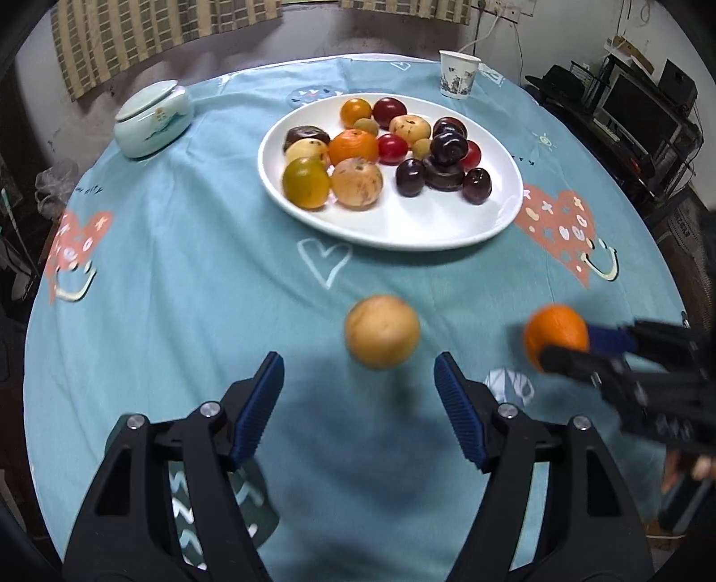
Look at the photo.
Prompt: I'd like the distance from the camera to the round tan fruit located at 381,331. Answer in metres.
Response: 0.151 m.

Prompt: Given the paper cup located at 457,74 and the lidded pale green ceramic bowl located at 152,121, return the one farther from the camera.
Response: The paper cup.

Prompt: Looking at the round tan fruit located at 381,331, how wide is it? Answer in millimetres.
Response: 45 mm.

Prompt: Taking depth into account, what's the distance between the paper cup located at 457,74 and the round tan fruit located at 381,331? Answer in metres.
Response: 0.436 m.

